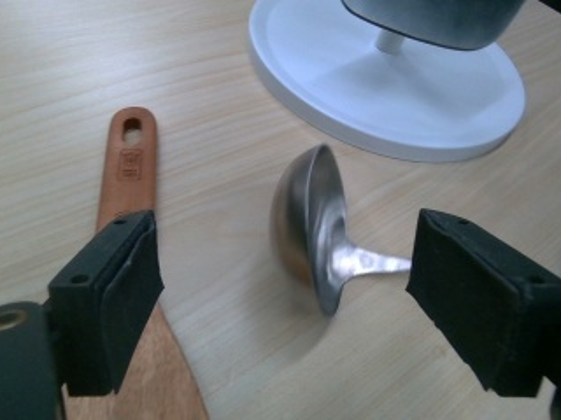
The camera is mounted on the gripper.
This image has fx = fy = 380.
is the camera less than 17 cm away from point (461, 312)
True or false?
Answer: True.
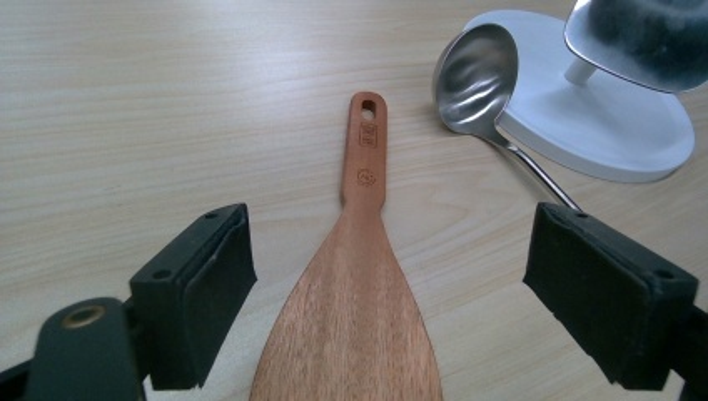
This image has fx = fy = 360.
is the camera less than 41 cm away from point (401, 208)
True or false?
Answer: True.
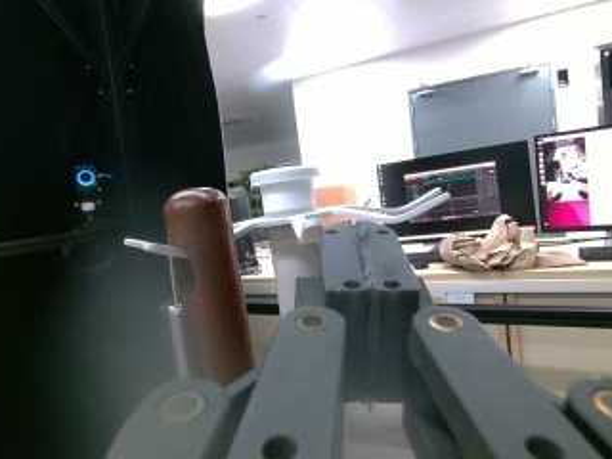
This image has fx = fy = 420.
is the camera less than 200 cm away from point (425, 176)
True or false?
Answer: True.
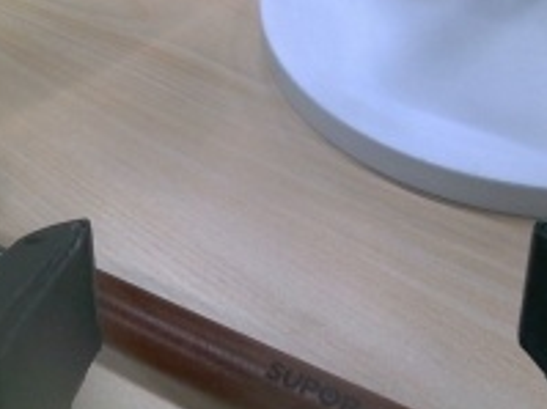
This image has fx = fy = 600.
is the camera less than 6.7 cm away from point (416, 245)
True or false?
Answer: False.
